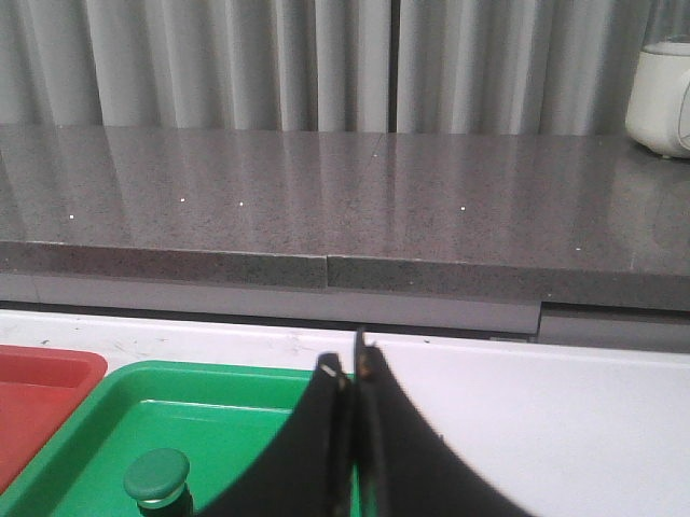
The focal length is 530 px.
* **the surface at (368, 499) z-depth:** 84 millimeters.
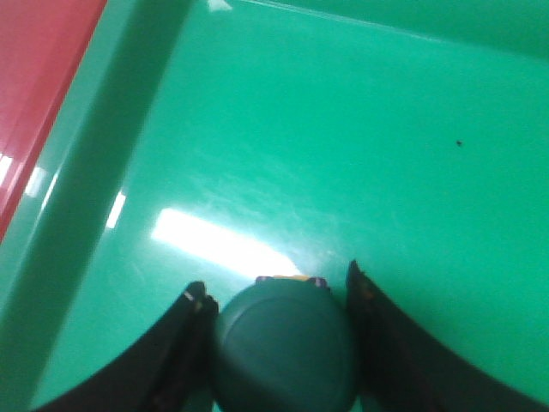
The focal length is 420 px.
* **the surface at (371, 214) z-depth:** 183 millimeters.
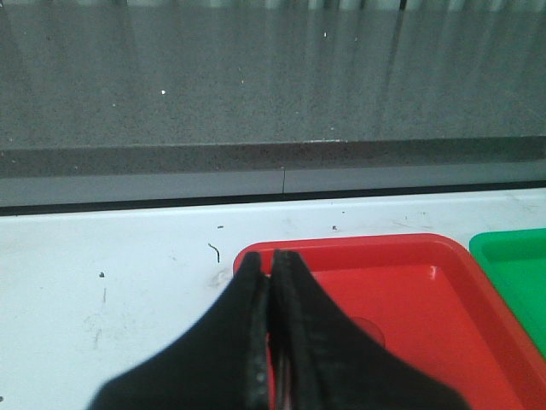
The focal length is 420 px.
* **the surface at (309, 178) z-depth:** 572 millimeters.
